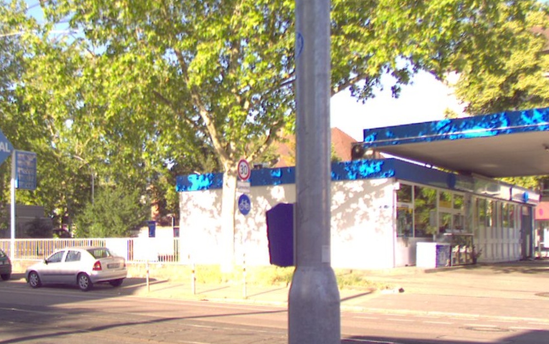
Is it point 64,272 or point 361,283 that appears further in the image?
point 64,272

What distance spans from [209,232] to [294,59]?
85.8 ft

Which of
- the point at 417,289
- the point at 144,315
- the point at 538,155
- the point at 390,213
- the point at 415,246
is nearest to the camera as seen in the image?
the point at 144,315

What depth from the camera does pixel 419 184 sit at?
26.6m

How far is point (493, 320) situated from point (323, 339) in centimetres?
572

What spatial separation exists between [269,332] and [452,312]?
6.48 metres

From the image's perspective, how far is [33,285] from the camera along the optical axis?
2149cm

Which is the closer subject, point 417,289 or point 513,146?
point 417,289

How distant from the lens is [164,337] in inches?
351

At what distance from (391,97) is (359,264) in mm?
6076

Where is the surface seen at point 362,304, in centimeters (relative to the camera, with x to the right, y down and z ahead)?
(207, 315, 1614)

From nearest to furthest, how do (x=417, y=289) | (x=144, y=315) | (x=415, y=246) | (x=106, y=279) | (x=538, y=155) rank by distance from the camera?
(x=144, y=315)
(x=417, y=289)
(x=106, y=279)
(x=415, y=246)
(x=538, y=155)

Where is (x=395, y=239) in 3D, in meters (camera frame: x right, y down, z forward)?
(4.15, 2.36, 24.09)

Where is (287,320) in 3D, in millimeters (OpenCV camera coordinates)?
(214, 2634, 11857)

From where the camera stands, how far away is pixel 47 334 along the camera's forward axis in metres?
8.88

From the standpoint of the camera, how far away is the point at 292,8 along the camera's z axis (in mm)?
1977

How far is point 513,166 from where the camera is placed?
32.8 metres

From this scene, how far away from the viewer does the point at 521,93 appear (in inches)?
2286

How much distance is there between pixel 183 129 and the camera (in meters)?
24.6

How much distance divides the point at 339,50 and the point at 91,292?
19.8m

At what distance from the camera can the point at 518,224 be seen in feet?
136

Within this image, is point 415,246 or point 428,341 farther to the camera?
point 415,246

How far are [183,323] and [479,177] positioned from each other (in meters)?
26.2
